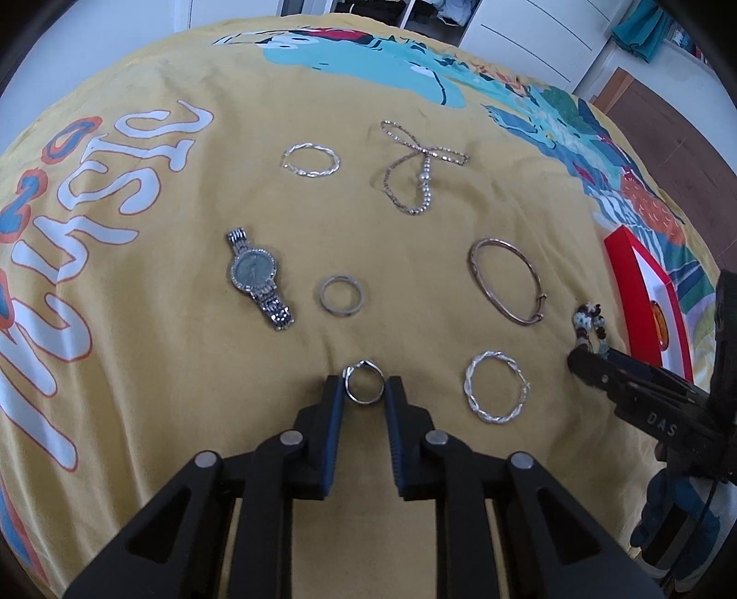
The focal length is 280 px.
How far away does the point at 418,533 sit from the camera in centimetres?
8.9

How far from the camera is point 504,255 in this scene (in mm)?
180

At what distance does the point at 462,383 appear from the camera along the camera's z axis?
0.13 meters

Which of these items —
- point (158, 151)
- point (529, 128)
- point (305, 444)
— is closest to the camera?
point (305, 444)

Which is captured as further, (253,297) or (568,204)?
(568,204)

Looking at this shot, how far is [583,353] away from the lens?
14.8cm

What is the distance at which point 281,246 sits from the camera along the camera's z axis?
134mm

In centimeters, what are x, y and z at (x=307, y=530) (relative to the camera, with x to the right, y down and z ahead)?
(-2.1, 8.1, 8.0)

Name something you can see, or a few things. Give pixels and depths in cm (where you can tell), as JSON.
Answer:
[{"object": "yellow bedspread", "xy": [161, 369], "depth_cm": 9.0}, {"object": "small silver ring", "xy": [364, 386]}]

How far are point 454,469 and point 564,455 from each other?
0.403 feet

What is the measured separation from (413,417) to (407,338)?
4.7 cm

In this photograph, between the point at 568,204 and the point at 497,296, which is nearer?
the point at 497,296

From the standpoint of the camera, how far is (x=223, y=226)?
5.10 inches

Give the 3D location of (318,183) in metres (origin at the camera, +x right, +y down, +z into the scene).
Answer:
(-0.029, -0.079, 0.162)

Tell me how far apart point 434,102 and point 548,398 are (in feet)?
1.13

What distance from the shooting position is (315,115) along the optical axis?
0.646 ft

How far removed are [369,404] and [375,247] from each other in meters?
0.08

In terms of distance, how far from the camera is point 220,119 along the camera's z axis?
169 millimetres
